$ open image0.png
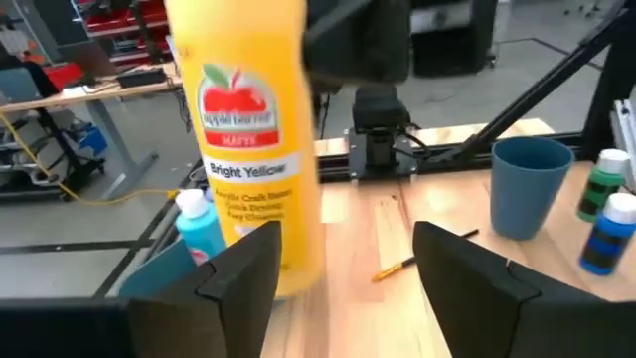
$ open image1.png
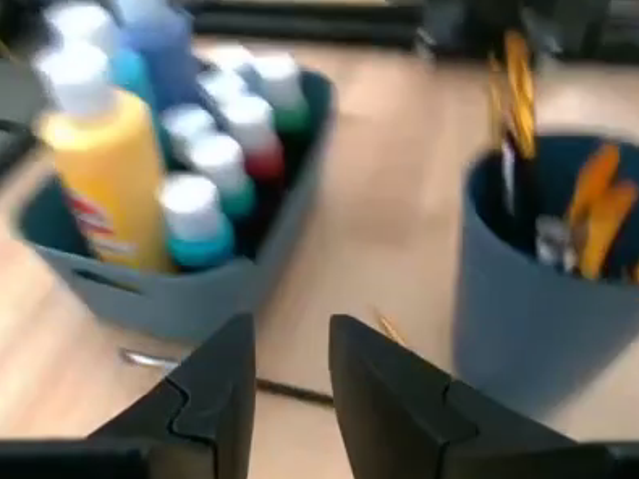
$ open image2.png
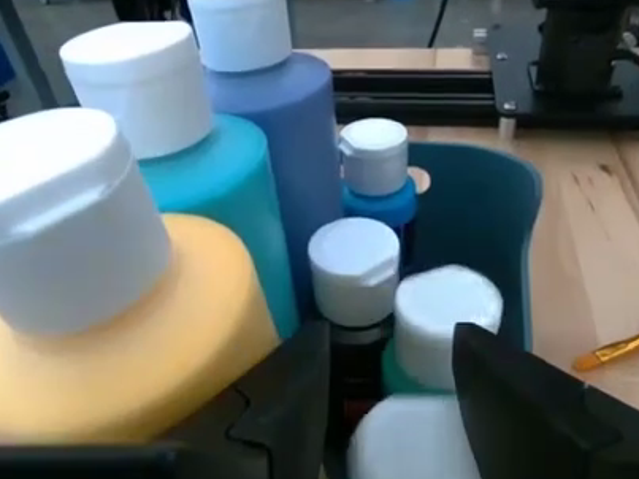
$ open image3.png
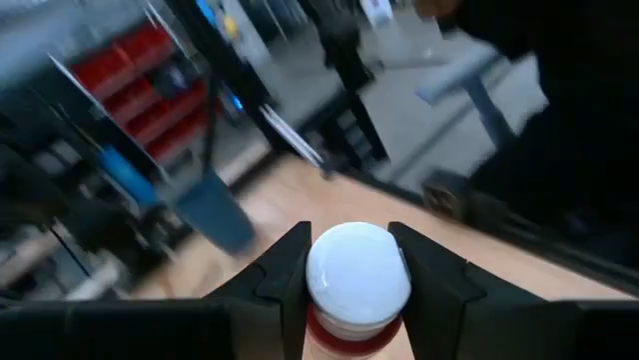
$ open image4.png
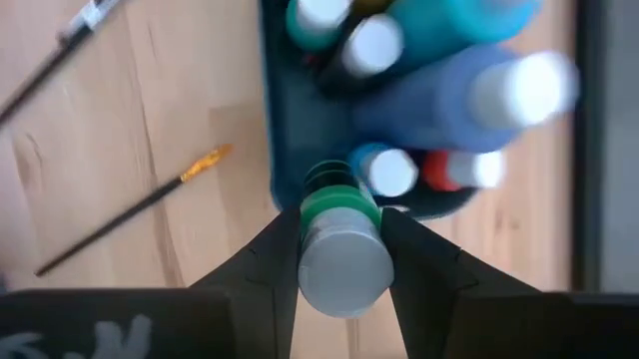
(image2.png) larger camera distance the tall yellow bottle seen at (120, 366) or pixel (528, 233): pixel (528, 233)
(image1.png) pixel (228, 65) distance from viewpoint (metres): 0.333
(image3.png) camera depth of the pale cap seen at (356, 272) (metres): 0.080
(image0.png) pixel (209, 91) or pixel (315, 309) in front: pixel (209, 91)
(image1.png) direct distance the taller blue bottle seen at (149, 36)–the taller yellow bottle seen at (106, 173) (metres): 0.104
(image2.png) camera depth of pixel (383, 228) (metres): 0.152
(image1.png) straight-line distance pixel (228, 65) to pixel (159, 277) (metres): 0.157
